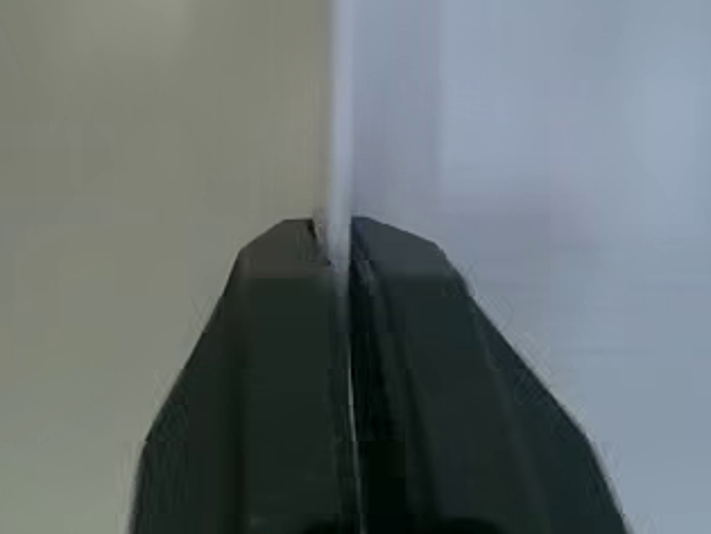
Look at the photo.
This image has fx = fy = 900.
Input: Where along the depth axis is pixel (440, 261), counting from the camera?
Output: Approximately 8.2 cm
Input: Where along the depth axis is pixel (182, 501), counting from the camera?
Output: Approximately 6.2 cm
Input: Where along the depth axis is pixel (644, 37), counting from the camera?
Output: Approximately 11.3 cm
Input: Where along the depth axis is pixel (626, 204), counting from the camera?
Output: Approximately 11.3 cm
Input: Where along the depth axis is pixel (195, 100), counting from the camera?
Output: Approximately 11.8 cm
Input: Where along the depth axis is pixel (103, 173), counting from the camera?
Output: Approximately 11.7 cm
